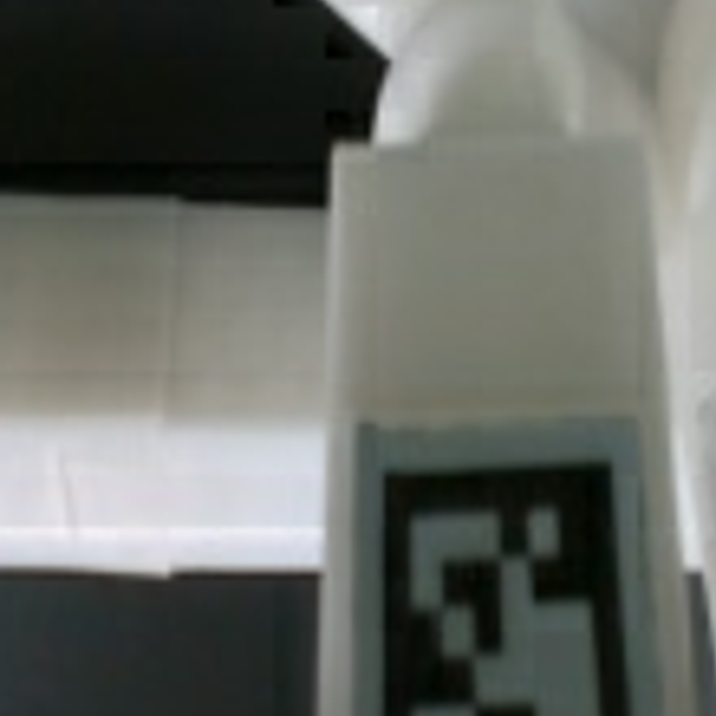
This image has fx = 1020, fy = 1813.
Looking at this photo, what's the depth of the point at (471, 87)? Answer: about 9.1 cm
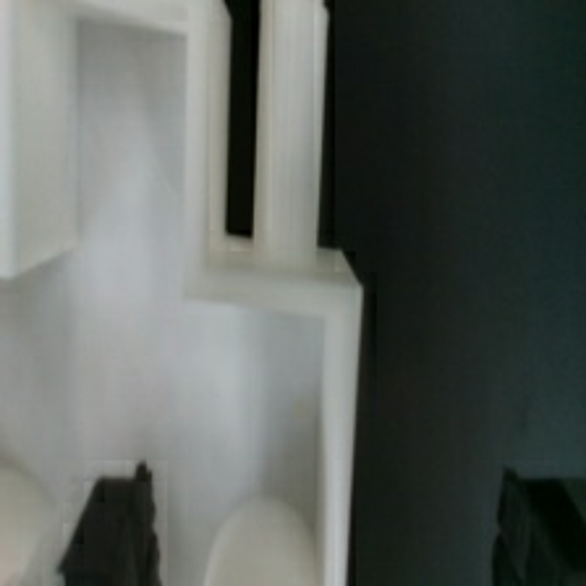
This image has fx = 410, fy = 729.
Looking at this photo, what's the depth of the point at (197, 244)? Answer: about 8.1 cm
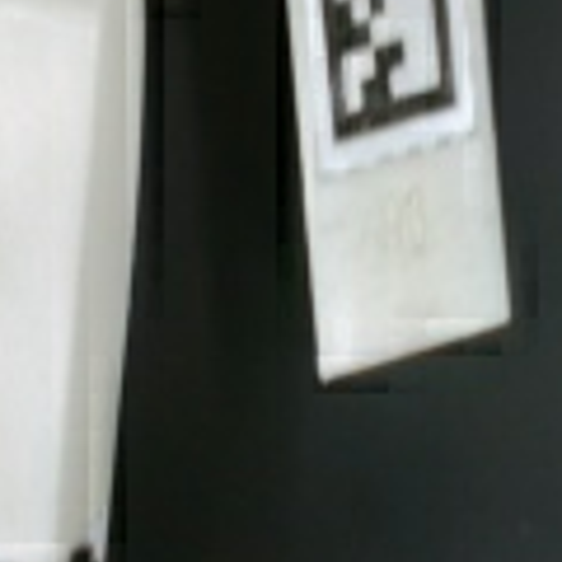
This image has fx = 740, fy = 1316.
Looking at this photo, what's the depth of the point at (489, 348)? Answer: about 14.4 cm
